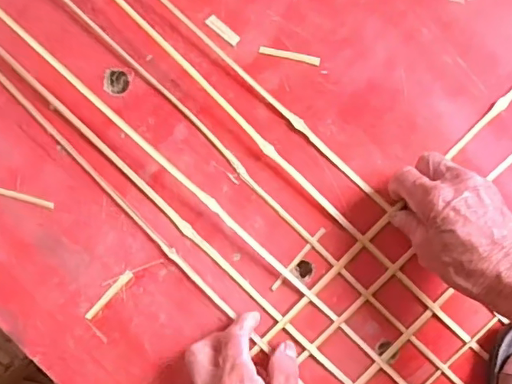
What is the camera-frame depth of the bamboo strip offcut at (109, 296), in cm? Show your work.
Edges: (131, 271), (86, 320)
Real size across the line of sight ≈ 5.8 cm
Size in pixels = √((131 - 86)² + (320 - 271)²) = 67 px
Focal length ≈ 520 px
Depth = focal length × real size / size in pixels = 520 × 5.8 / 67 = 45.0 cm
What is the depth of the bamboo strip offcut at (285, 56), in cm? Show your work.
Edges: (258, 48), (320, 62)
Real size across the line of sight ≈ 5.4 cm
Size in pixels = √((320 - 258)² + (62 - 48)²) = 64 px
Depth = focal length × real size / size in pixels = 520 × 5.4 / 64 = 43.9 cm
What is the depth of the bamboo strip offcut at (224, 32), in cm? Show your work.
Edges: (207, 17), (238, 43)
Real size across the line of sight ≈ 3.4 cm
Size in pixels = √((238 - 207)² + (43 - 17)²) = 40 px
Depth = focal length × real size / size in pixels = 520 × 3.4 / 40 = 44.2 cm
